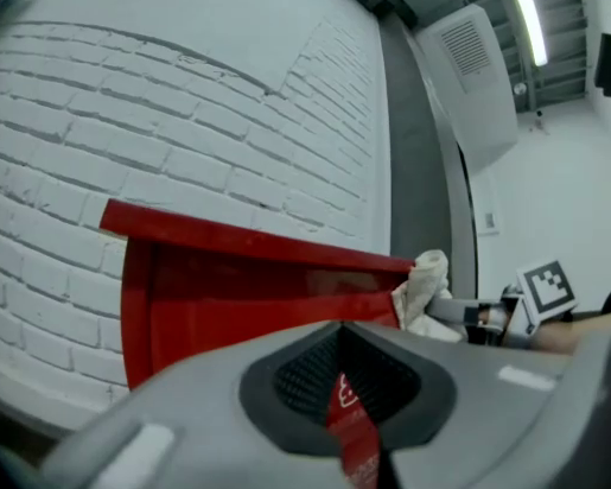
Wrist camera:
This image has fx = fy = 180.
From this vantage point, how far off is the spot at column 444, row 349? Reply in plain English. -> From where the picture was taken, the spot at column 444, row 349 is about 5.6 centimeters away.
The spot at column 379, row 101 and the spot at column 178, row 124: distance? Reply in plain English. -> The distance separating the spot at column 379, row 101 and the spot at column 178, row 124 is roughly 89.5 centimeters.
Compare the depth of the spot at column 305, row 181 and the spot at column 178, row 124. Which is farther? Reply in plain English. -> Of the spot at column 305, row 181 and the spot at column 178, row 124, the more remote from the camera is the spot at column 305, row 181.
